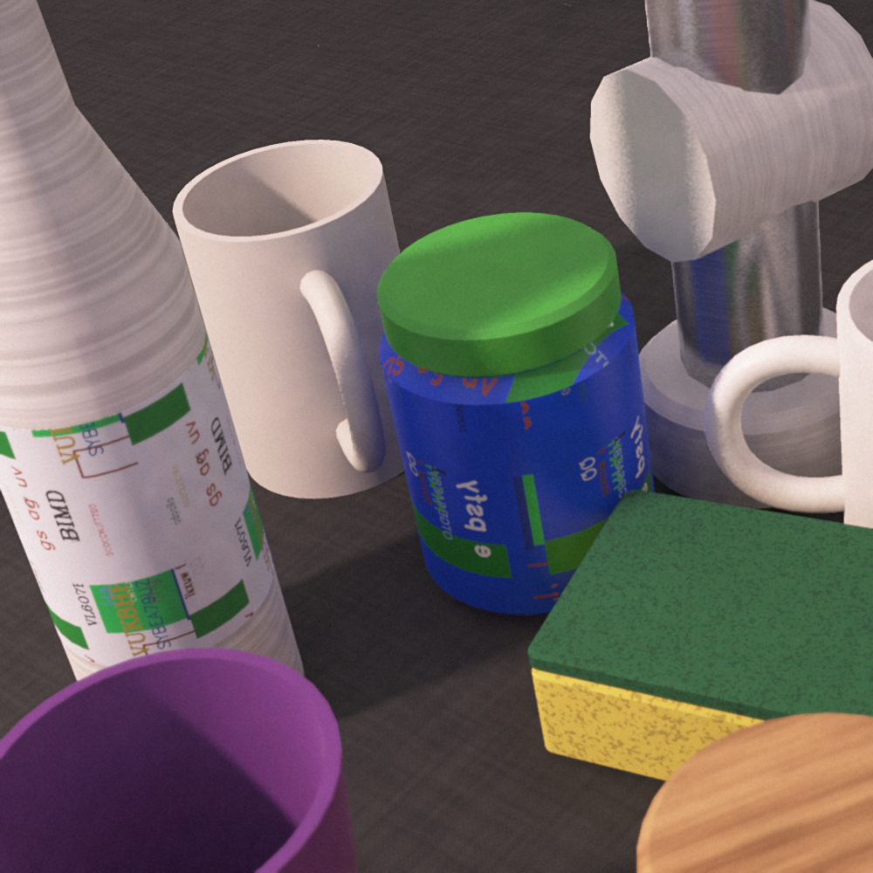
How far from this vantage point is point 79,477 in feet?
1.286

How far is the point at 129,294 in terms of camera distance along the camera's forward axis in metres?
0.376

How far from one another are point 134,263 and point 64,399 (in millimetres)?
35

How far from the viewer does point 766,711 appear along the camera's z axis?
1.263ft

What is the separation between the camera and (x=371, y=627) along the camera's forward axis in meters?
0.485

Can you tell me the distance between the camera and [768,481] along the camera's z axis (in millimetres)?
466

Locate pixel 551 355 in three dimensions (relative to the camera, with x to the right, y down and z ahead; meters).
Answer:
(0.029, -0.021, 0.426)

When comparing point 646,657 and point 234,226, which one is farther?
point 234,226

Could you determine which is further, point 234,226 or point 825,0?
point 825,0

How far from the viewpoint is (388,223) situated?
513 mm

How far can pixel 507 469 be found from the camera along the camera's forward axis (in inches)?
17.33

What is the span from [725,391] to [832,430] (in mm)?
51

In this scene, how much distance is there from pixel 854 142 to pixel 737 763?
24.1 centimetres

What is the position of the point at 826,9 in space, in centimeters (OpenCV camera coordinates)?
(10.6, -11.6, 45.2)

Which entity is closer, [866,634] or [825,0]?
[866,634]

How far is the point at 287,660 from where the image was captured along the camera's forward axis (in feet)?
1.496

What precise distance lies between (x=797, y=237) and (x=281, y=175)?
17.3 centimetres
